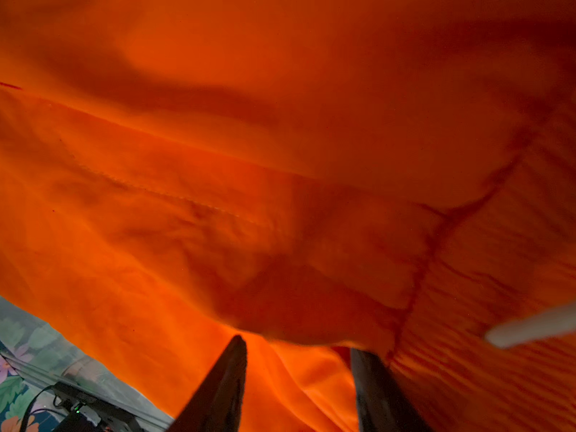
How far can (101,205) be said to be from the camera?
4.66 inches

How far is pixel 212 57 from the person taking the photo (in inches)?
2.99

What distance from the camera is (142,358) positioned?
17.8 cm

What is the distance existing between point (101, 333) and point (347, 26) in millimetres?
237

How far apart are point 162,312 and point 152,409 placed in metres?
0.222

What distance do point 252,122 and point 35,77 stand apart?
0.321ft

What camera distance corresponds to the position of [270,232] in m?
0.102

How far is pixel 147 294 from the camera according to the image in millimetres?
158

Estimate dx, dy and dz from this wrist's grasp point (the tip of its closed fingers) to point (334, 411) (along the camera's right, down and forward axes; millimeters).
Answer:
(19, 34, 14)

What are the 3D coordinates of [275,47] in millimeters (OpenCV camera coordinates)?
(-4, -47, 70)

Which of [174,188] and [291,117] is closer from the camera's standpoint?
[291,117]

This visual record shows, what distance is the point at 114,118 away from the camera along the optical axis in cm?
9.7

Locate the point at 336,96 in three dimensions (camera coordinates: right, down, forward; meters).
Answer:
(0.015, -0.034, 0.072)

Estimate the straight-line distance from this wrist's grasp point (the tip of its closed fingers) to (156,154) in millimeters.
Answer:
91

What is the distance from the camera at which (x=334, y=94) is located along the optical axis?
72 mm

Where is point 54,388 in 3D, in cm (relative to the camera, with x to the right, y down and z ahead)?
(-37.5, 25.9, 40.9)

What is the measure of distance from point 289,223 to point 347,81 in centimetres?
5.1

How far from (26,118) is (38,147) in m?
0.013

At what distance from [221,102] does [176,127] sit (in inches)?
0.79

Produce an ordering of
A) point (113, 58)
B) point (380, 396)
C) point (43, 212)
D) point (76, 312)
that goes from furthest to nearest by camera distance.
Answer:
point (76, 312)
point (43, 212)
point (113, 58)
point (380, 396)

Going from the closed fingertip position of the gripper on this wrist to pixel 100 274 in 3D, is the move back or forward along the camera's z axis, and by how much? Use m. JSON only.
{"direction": "forward", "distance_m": 0.074}

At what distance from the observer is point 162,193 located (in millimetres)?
104

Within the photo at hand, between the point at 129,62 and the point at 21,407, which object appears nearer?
the point at 129,62

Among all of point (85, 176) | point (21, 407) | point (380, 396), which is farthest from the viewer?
point (21, 407)

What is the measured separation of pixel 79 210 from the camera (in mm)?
126

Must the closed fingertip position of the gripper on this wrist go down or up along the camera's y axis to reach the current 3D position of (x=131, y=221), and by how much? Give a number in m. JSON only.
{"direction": "up", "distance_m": 0.046}

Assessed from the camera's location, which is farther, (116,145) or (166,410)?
(166,410)
